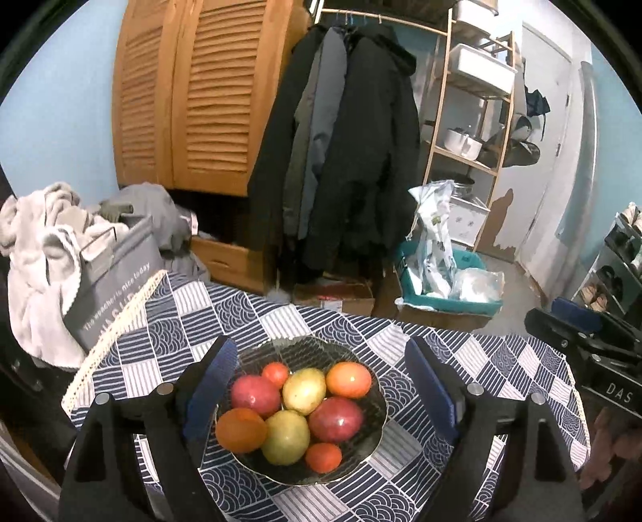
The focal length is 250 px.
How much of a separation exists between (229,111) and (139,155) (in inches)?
18.17

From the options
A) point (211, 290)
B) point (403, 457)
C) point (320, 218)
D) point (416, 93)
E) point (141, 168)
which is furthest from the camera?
point (416, 93)

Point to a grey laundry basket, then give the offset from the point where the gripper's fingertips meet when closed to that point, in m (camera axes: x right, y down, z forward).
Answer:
(116, 277), offset (-0.431, -0.021, 0.261)

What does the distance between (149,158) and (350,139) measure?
0.76 m

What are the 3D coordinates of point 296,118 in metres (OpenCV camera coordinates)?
(-0.057, -0.386, 0.536)

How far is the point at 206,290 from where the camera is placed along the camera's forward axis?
47.6cm

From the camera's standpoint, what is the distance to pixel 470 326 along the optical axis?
672 mm

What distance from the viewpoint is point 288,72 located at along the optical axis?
0.50 m

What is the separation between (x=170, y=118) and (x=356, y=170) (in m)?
0.66

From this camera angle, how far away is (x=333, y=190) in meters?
0.57

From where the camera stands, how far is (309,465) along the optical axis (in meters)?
0.24

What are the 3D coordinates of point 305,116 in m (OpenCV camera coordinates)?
(-0.034, -0.384, 0.526)

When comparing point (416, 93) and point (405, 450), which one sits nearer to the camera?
point (405, 450)

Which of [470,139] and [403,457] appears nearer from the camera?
[403,457]

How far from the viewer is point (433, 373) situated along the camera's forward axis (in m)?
0.08

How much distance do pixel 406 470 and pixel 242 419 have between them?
9.34 inches

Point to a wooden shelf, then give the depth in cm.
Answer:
(474, 100), 74.8 cm

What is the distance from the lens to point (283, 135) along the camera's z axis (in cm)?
56.6

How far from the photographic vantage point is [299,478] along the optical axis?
247mm

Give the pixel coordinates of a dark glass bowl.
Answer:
(363, 452)
